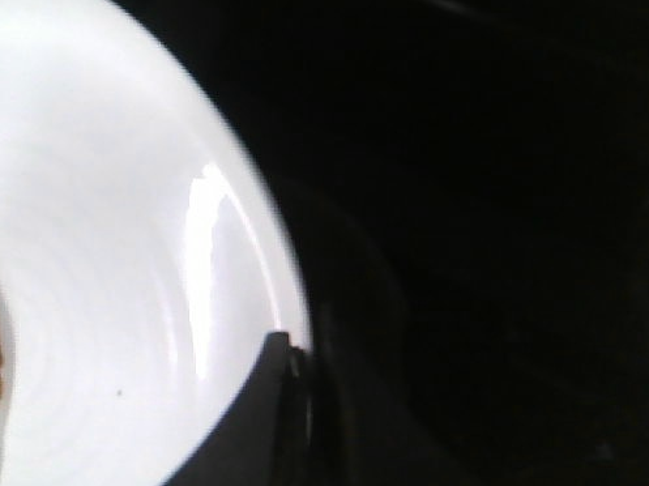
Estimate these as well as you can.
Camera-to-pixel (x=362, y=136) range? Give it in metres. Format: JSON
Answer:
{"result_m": 0.223}
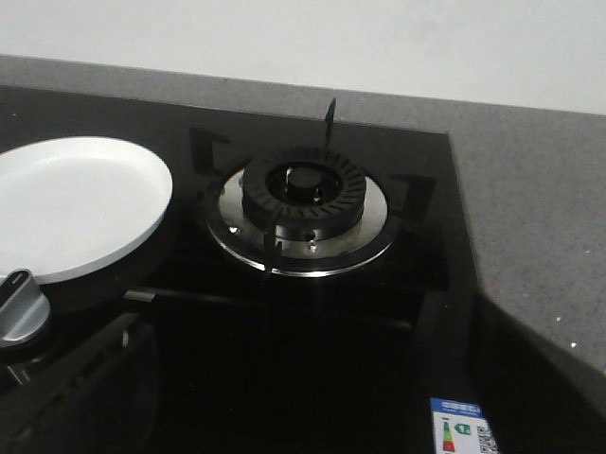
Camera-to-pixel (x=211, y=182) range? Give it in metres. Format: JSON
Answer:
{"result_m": 0.432}
